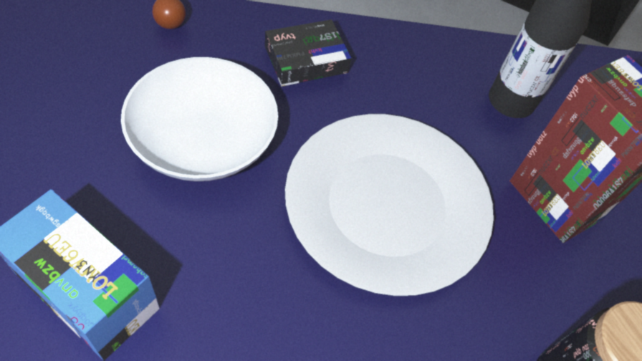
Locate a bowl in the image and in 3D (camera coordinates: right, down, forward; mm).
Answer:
(199, 118), at (-137, -70, 677)

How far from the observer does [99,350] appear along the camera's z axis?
0.51 meters

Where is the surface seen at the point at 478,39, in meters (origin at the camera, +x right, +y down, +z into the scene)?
(0.211, -0.190, 0.801)

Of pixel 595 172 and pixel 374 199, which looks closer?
pixel 595 172

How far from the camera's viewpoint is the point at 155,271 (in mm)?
577

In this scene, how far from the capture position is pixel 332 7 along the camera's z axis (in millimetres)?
1806

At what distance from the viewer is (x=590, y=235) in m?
0.65

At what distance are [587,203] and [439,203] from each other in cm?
14.7

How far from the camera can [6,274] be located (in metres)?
0.56

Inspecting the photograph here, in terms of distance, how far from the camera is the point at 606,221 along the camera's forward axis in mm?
663

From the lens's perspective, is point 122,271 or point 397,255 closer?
point 122,271

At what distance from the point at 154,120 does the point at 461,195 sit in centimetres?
34.7

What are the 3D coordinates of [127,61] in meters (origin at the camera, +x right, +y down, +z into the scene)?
(-0.232, -0.142, 0.716)

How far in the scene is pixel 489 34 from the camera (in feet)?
2.65

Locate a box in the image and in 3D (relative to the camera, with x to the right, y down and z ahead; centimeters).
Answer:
[307, 52], at (-1.7, -15.3, 71.7)

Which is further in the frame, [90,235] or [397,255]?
[397,255]

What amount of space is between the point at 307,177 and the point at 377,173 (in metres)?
0.08

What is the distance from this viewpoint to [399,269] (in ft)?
1.95

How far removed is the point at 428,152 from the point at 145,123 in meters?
0.32
